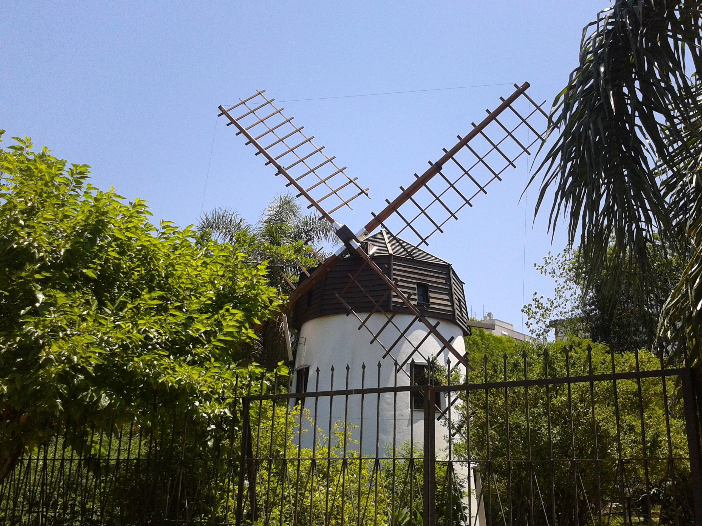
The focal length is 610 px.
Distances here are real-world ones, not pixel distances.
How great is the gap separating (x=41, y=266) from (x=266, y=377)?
6.97ft

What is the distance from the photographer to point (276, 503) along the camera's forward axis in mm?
6648

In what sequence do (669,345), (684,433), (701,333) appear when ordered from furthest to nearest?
(684,433)
(669,345)
(701,333)

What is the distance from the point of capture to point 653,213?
382 centimetres

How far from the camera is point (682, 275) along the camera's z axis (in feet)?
11.1

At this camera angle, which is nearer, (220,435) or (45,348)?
(45,348)

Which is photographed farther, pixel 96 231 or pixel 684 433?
pixel 684 433

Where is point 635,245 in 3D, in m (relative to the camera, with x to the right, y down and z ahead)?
(1.83, -0.11, 3.91)

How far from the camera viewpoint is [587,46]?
420 centimetres

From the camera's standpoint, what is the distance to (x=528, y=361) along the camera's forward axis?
11570 mm

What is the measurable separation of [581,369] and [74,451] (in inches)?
329

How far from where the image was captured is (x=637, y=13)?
3.93m

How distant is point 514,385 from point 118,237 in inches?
134

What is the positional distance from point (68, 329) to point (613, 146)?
12.9 ft

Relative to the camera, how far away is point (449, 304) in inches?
634

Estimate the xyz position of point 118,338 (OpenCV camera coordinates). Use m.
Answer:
(-1.70, 0.55, 4.46)

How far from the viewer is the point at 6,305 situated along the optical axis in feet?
15.8

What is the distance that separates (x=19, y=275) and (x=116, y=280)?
83cm

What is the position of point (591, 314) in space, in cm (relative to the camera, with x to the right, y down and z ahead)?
(922, 198, 2339)

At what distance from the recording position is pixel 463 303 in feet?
57.9

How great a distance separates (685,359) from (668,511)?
814cm

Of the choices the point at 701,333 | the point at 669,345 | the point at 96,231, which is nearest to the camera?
the point at 701,333

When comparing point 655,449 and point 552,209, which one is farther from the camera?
point 655,449
